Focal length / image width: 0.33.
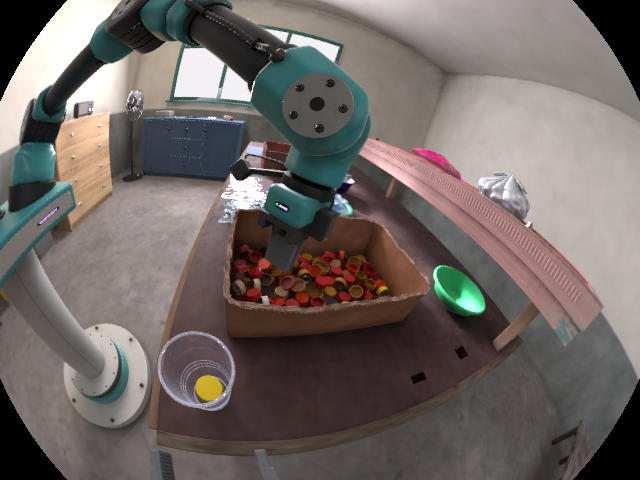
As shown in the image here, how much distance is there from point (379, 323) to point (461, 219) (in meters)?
0.320

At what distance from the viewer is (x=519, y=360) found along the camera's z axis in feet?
3.661

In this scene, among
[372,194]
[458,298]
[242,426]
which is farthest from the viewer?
[372,194]

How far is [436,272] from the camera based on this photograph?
0.601 m

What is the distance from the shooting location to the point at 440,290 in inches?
20.67

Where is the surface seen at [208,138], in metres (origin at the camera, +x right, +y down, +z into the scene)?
(-1.352, -1.231, 2.095)

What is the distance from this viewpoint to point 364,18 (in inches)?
63.29

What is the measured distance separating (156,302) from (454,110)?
4114 mm

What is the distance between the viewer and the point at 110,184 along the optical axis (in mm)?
1431

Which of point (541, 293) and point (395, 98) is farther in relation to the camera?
point (395, 98)

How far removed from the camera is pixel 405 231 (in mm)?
947

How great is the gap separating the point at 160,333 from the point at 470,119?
3921 mm

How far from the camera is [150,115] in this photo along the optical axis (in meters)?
1.931

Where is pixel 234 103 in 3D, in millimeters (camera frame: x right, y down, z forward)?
(-1117, -1783, 2184)

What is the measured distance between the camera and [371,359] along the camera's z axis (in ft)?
1.177

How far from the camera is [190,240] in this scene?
142.2 cm

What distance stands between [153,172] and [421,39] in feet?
13.319

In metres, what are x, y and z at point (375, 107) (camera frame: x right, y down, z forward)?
(0.830, -1.981, 2.635)

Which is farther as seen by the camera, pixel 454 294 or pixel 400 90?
pixel 400 90

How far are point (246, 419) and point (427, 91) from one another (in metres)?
4.038

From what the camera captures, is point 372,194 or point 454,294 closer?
point 454,294

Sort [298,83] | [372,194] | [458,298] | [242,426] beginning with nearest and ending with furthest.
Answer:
[298,83], [242,426], [458,298], [372,194]

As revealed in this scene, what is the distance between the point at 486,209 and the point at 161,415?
0.708 m
